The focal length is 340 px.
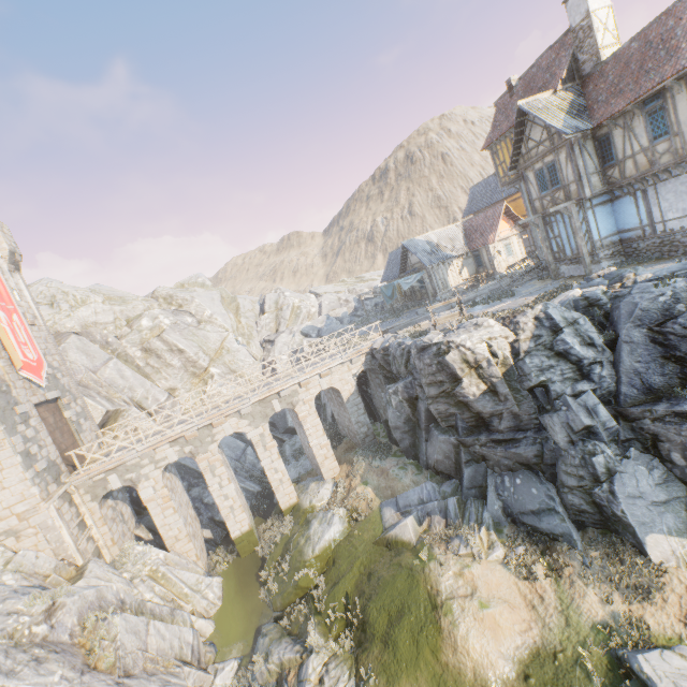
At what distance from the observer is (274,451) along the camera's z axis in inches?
796

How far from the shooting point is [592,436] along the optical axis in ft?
40.5

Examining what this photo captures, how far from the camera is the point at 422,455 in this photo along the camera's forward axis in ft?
61.0

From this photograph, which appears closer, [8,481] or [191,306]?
[8,481]

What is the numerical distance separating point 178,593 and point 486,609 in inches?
549

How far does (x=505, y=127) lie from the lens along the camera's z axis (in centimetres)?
2280

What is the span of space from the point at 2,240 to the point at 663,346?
3193cm

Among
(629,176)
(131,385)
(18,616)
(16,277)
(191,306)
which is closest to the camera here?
(18,616)

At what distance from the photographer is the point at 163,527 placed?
18.1m

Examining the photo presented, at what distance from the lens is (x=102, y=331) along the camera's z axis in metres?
30.9

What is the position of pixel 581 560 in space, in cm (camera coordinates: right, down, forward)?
(795, 727, 1149)

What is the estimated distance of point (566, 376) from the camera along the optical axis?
42.4 feet

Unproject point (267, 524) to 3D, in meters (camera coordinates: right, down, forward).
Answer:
(-4.76, 11.38, 21.61)

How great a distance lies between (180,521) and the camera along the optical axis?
60.3 ft

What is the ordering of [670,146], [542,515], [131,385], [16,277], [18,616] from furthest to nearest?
[131,385] → [16,277] → [670,146] → [542,515] → [18,616]

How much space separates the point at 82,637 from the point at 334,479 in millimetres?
13019

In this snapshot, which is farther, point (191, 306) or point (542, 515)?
point (191, 306)

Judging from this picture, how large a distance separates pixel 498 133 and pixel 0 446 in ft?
105

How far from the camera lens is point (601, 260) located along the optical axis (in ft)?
59.9

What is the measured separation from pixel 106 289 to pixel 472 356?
3890cm

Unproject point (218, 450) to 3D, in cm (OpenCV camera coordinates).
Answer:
(-718, 614, 1973)

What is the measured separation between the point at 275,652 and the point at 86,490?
38.5ft

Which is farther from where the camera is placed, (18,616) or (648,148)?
(648,148)
